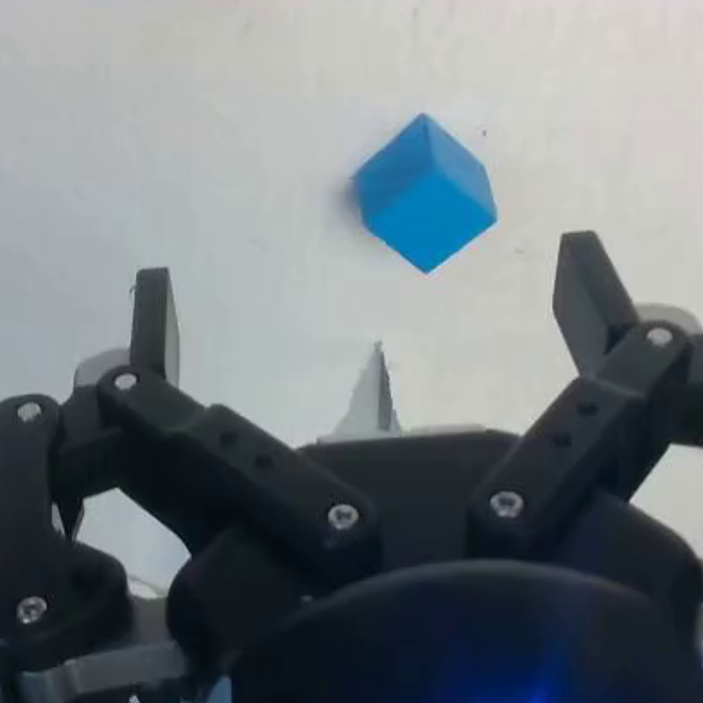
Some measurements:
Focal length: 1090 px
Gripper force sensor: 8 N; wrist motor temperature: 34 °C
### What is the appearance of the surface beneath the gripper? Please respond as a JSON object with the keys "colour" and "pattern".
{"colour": "white", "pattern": "plain"}

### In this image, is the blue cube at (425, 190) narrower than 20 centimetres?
Yes

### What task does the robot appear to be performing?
Reaching to grasp an object

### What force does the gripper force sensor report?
The gripper force sensor reports 8 N.

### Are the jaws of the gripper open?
Yes, they are open.

